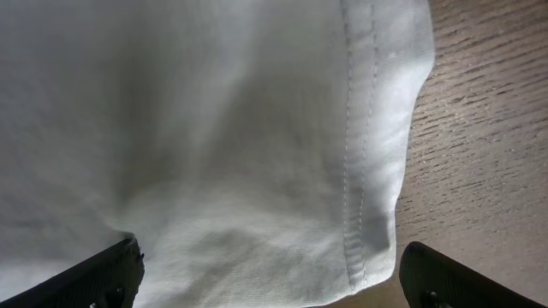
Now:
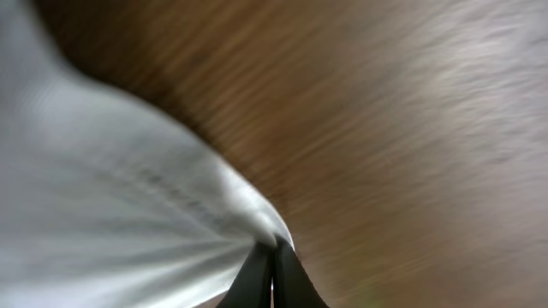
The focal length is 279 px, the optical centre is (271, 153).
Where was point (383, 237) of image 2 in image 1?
[540, 217]
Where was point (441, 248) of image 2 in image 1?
out of view
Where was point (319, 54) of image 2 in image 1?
out of view
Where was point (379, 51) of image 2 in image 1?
out of view
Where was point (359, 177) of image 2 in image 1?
out of view
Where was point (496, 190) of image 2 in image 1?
out of view
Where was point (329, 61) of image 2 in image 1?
out of view
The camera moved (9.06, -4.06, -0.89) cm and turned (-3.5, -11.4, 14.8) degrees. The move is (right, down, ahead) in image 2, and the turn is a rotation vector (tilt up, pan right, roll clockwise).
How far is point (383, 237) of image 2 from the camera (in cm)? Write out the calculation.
Same point in image 1: (540, 217)
Lens distortion: small
With the camera's turn undone = (540, 217) rotated by (3.5, 11.4, -14.8) degrees = (681, 117)
Parallax in x = 681 - 383 = 298 px
Pixels from centre = 681 - 271 = 410 px
Depth = (focal length × move right - pixels from centre × move ahead) / parallax = (279 × 9.06 - 410 × (-0.89)) / 298 = (2527.74 - (-364.9)) / 298 = 2892.64 / 298 = 9.7 cm
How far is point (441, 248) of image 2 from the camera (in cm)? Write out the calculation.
Same point in image 1: out of view, so can't triangulate
Depth by eye ≈ 10.1 cm
